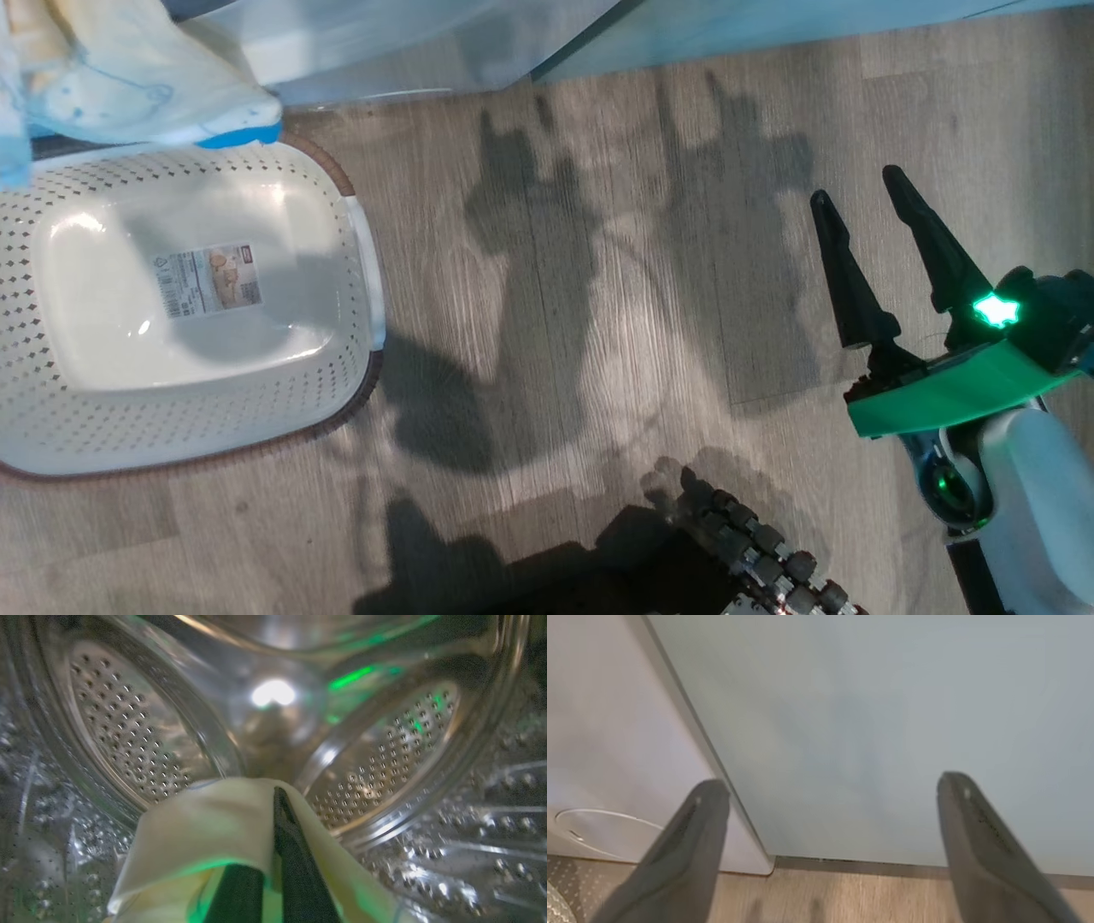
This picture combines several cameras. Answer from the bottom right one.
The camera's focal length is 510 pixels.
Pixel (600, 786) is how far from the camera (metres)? 0.344 m.
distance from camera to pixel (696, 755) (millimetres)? 293 mm.
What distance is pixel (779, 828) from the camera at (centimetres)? 36.1 cm.
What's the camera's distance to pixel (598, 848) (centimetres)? 45.5 cm.
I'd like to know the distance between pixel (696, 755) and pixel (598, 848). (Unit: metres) 0.218 m.
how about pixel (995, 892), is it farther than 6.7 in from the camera No.
